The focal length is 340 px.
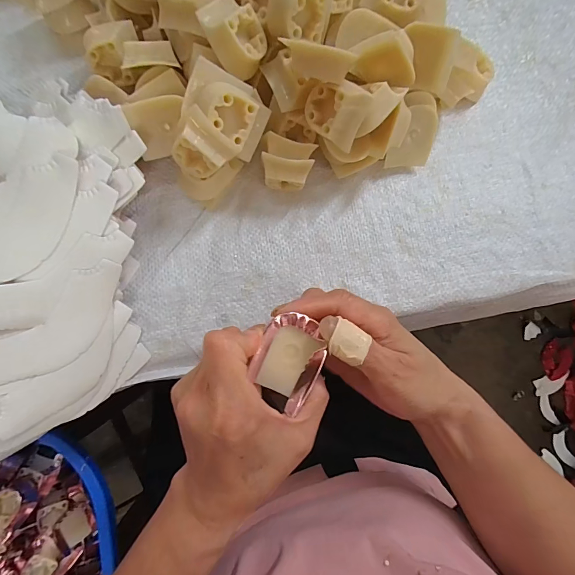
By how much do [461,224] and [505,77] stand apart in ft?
0.506

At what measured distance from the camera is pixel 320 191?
29.4cm

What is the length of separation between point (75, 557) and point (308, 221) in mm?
447

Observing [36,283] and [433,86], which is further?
[433,86]

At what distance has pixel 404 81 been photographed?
0.253 m

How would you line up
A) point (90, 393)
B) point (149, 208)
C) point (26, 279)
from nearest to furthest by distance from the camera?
point (26, 279)
point (90, 393)
point (149, 208)

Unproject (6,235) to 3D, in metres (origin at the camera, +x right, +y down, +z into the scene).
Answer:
(-0.176, -0.033, 0.217)

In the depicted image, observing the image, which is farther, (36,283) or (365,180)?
(365,180)

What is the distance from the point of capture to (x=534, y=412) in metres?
0.996

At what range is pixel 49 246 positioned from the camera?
0.730ft

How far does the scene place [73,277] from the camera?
228mm

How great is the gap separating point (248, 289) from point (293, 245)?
0.052m

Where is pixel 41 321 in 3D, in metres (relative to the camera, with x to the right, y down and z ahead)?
(-0.163, 0.022, 0.227)

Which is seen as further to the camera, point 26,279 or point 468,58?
point 468,58

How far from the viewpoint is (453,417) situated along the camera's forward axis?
0.741 ft

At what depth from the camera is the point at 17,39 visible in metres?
0.296

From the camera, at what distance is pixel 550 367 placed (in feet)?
3.337

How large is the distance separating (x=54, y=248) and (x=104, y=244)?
0.030 meters

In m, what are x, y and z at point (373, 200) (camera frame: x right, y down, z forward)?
(0.073, -0.074, 0.297)

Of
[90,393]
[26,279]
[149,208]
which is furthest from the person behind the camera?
[149,208]

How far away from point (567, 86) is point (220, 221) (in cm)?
35.0

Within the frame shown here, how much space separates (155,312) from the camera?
0.265 metres

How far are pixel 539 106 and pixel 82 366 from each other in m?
0.445
